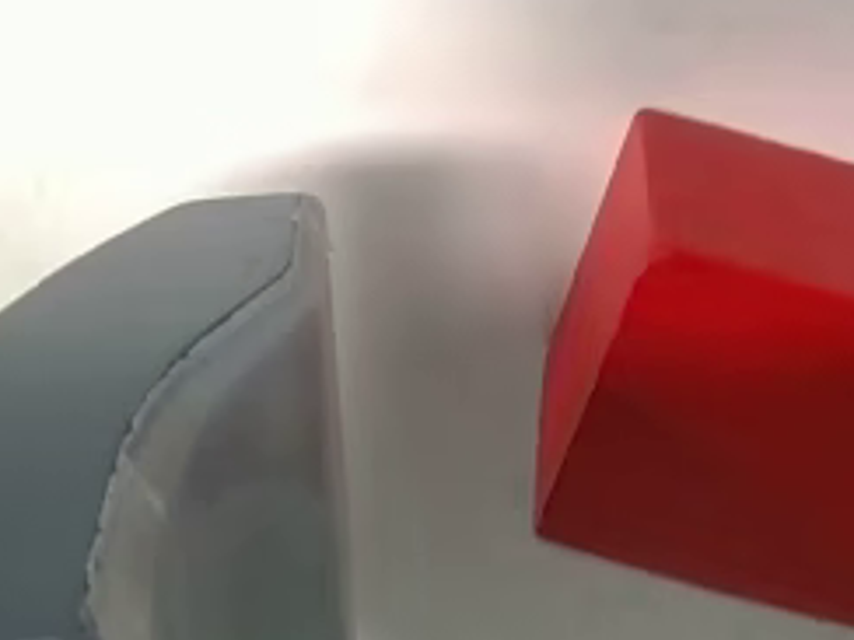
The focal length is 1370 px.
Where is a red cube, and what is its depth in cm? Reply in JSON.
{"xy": [796, 368], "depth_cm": 13.6}
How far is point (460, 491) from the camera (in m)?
0.201
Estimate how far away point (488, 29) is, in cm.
16.6
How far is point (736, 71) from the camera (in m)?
0.163
